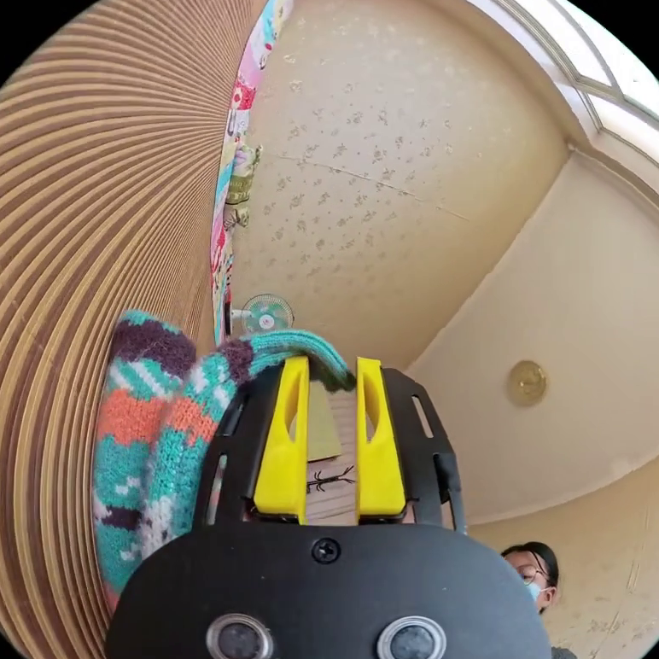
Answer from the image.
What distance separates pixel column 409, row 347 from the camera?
3.645 meters
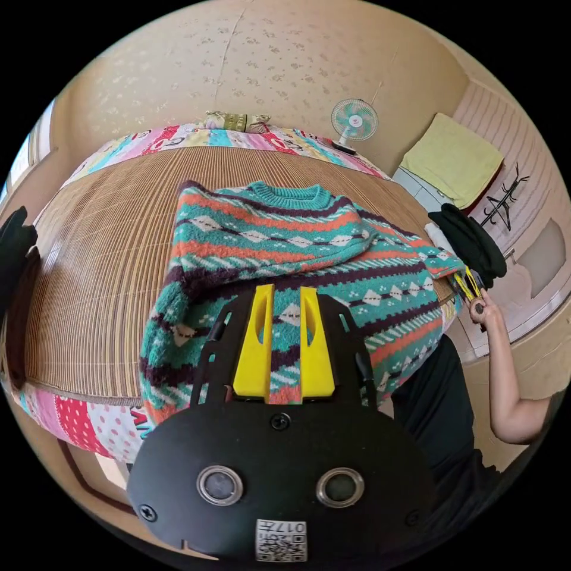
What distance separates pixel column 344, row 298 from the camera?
0.333 meters
